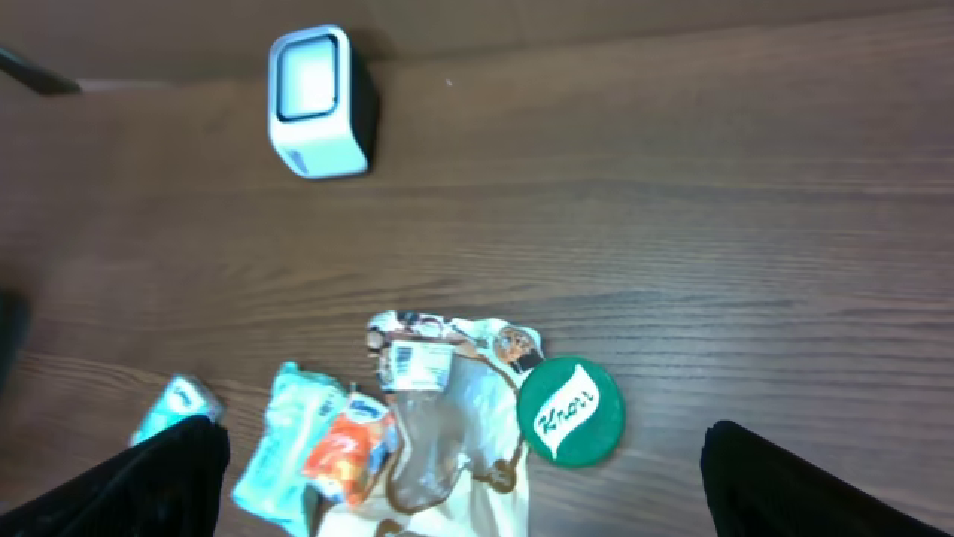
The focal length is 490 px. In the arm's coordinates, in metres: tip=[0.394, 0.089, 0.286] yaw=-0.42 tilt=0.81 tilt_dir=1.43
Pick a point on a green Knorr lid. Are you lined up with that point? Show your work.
Green Knorr lid: at (568, 410)
Where the gripper would land if lowered straight down: (572, 439)
Gap right in the image ≈ -0.002 m
Gap up in the image ≈ 0.016 m
Image right, in the arm's axes = (cos(yaw), sin(yaw)) = (cos(-0.42), sin(-0.42)) = (0.913, -0.408)
Image up, in the arm's axes = (-sin(yaw), cos(yaw)) = (0.408, 0.913)
Move = gap right · image right + gap up · image up = -0.002 · (0.913, -0.408) + 0.016 · (0.408, 0.913) = (0.005, 0.015) m
Target = tip + move = (0.394, 0.089) + (0.005, 0.015) = (0.399, 0.104) m
Distance to move = √(0.005² + 0.015²) = 0.016 m
Lined up (within 0.02 m)? 0.016 < 0.02, so yes
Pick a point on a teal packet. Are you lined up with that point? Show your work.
Teal packet: at (297, 434)
Where the gripper would land if lowered straight down: (572, 439)
Gap right in the image ≈ -0.233 m
Gap up in the image ≈ 0.001 m
Image right, in the arm's axes = (cos(yaw), sin(yaw)) = (cos(-0.42), sin(-0.42)) = (0.913, -0.408)
Image up, in the arm's axes = (-sin(yaw), cos(yaw)) = (0.408, 0.913)
Move = gap right · image right + gap up · image up = -0.233 · (0.913, -0.408) + 0.001 · (0.408, 0.913) = (-0.212, 0.096) m
Target = tip + move = (0.394, 0.089) + (-0.212, 0.096) = (0.182, 0.185) m
Distance to move = √((-0.212)² + 0.096²) = 0.233 m
Lined up (within 0.02 m)? 0.233 ≥ 0.02, so no
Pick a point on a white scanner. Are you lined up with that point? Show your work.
White scanner: at (318, 100)
Where the gripper would land if lowered straight down: (572, 439)
Gap right in the image ≈ -0.222 m
Gap up in the image ≈ 0.302 m
Image right, in the arm's axes = (cos(yaw), sin(yaw)) = (cos(-0.42), sin(-0.42)) = (0.913, -0.408)
Image up, in the arm's axes = (-sin(yaw), cos(yaw)) = (0.408, 0.913)
Move = gap right · image right + gap up · image up = -0.222 · (0.913, -0.408) + 0.302 · (0.408, 0.913) = (-0.079, 0.366) m
Target = tip + move = (0.394, 0.089) + (-0.079, 0.366) = (0.315, 0.455) m
Distance to move = √((-0.079)² + 0.366²) = 0.374 m
Lined up (within 0.02 m)? 0.374 ≥ 0.02, so no
